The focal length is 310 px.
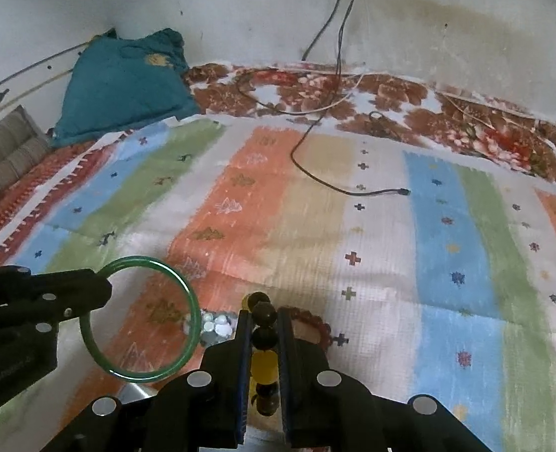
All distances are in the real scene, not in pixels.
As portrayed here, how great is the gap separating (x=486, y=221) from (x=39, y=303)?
56.1cm

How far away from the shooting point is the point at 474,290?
1.058 ft

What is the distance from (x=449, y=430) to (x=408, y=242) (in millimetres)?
361

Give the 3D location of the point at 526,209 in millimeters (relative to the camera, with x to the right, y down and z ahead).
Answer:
(491, -44, 461)

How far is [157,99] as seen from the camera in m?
0.710

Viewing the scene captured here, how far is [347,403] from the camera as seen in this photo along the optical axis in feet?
0.219

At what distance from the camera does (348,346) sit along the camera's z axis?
0.283m

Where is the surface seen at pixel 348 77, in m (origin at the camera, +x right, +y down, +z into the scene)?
(0.211, -0.446, 0.825)

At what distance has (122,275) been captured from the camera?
1.127ft

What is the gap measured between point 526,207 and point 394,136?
1.088 ft

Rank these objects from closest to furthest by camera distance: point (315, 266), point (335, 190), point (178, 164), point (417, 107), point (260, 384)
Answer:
point (260, 384)
point (315, 266)
point (335, 190)
point (178, 164)
point (417, 107)

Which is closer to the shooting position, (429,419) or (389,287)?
(429,419)

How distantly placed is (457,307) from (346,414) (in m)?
0.312

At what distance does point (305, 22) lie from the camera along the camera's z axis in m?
0.792

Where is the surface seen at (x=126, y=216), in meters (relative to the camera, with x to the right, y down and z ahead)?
(-0.230, -0.018, 0.429)

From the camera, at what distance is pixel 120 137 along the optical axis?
2.095ft

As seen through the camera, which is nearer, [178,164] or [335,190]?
[335,190]

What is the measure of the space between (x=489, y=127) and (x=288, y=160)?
0.590m

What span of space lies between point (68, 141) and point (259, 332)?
2.618ft

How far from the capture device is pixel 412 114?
705mm

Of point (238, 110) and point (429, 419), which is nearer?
point (429, 419)

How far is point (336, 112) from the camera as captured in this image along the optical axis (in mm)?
711

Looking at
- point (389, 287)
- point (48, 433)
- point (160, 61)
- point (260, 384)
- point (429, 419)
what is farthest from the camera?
point (160, 61)
